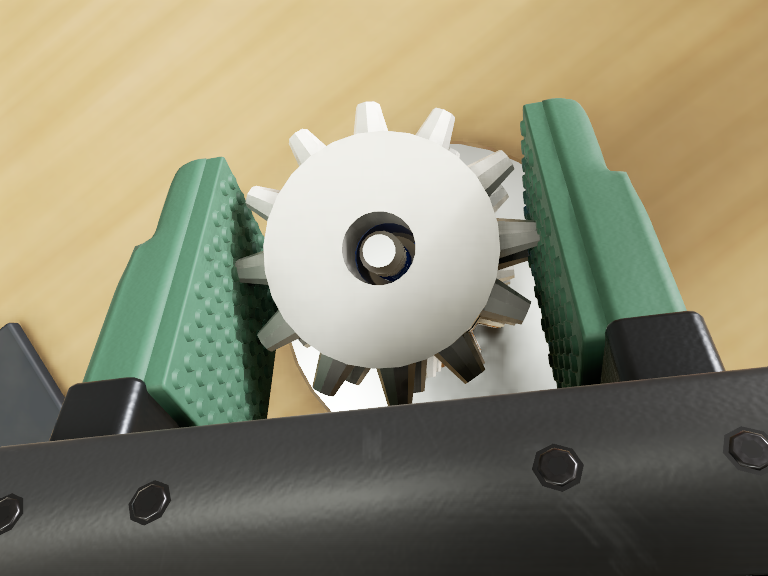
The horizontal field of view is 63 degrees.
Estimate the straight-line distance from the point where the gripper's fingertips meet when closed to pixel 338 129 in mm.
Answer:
184

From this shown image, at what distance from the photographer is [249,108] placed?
0.31 metres

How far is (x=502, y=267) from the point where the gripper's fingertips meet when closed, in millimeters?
29

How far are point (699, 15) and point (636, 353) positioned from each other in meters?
0.27

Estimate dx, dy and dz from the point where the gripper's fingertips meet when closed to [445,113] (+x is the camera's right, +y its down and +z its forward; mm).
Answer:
(10, -14, -17)

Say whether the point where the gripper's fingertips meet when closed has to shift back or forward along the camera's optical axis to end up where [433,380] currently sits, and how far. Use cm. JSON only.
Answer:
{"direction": "forward", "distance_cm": 13.8}

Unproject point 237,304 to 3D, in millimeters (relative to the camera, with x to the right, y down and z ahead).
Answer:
(-27, 3, 116)

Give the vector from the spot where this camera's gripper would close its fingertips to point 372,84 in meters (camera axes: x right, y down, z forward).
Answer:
(-0.006, -0.081, 0.172)

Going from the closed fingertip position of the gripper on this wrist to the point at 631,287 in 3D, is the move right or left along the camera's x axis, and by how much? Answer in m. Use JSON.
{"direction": "right", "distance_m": 0.031}

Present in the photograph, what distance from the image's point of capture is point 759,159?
0.27m

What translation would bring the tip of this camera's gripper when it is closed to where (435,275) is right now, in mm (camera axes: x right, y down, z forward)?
(8, 15, -23)

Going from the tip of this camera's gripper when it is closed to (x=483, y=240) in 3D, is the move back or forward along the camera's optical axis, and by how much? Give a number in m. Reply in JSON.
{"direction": "back", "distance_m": 0.023}

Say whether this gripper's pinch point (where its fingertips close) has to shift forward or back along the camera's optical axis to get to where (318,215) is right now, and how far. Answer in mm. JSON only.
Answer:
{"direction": "back", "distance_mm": 19}

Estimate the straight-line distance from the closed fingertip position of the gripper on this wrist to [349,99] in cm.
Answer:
18.9

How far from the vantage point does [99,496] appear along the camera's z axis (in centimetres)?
6.9

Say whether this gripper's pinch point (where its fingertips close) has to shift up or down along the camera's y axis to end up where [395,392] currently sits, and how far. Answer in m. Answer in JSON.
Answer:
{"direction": "down", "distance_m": 0.036}

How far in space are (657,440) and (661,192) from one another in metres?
0.24

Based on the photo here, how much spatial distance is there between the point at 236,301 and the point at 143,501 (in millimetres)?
52

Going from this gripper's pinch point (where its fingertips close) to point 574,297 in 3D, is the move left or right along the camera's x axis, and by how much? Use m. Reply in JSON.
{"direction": "right", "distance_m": 0.025}

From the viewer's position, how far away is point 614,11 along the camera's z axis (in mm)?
287
